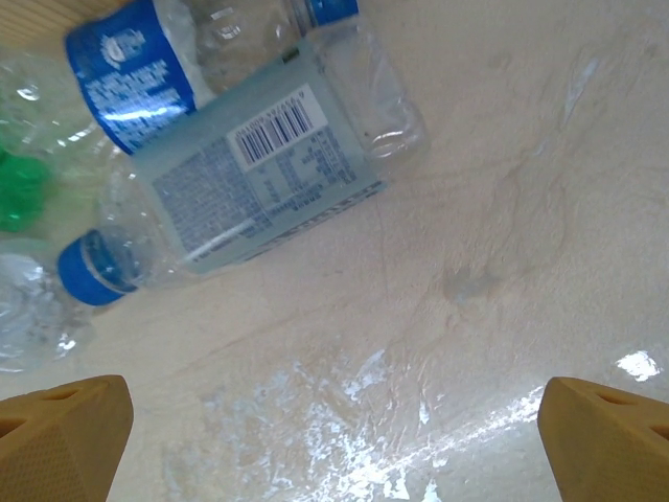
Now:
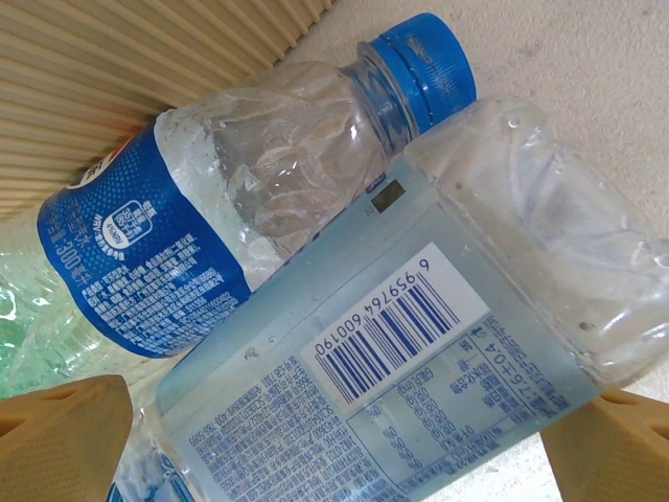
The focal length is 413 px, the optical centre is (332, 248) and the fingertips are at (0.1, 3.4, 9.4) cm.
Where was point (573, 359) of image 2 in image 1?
[360, 152]
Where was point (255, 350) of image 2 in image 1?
[199, 130]
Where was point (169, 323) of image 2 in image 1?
[139, 122]
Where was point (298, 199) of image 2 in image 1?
[238, 56]
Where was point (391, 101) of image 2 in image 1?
[304, 5]
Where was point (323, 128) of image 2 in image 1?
[257, 11]
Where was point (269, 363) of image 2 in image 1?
[208, 140]
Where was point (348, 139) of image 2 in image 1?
[271, 19]
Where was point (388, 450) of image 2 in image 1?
[265, 191]
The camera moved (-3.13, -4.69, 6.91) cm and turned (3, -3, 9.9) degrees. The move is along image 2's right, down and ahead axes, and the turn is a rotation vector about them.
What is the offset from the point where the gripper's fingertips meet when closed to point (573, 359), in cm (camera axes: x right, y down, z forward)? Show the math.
In image 1: (360, 152)
Lens distortion: small
Without the rotation = (360, 152) rotated by (-3, 3, -9.9) degrees = (366, 169)
Shift in x = 366 - 573 = -207 px
Pixels from centre = 366 - 332 = 34 px
Depth = (focal length × move right - pixels from centre × move ahead) / shift = (413 × (-3.13) - 34 × 6.91) / (-207) = (-1292.69 - 234.94) / (-207) = -1527.63 / (-207) = 7.4 cm
Right of the camera = (x - centre x) × depth / focal length = (573 - 332) × 7.4 / 413 = 4.3 cm
Down from the camera = (y - centre y) × depth / focal length = (359 - 248) × 7.4 / 413 = 2.0 cm
Offset = (right, down, depth) - fingertips = (4.3, 2.0, 7.4) - (0.1, 3.4, 9.4) = (4.2, -1.4, -2.0) cm
Between the fingers? no
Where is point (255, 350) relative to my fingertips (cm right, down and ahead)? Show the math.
In image 1: (199, 130)
Lens distortion: small
Without the rotation = (199, 130) rotated by (-3, 3, -9.9) degrees = (208, 177)
Shift in y = 177 - 350 = -173 px
Pixels from centre = 177 - 248 = -71 px
Depth = (focal length × move down - pixels from centre × move ahead) / shift = (413 × (-4.69) - (-71) × 6.91) / (-173) = (-1936.97 - (-490.61)) / (-173) = -1446.36 / (-173) = 8.4 cm
Right of the camera = (x - centre x) × depth / focal length = (255 - 332) × 8.4 / 413 = -1.6 cm
Down from the camera = (y - centre y) × depth / focal length = (350 - 248) × 8.4 / 413 = 2.1 cm
Offset = (right, down, depth) - fingertips = (-1.6, 2.1, 8.4) - (0.1, 3.4, 9.4) = (-1.7, -1.3, -1.0) cm
Between the fingers? maybe
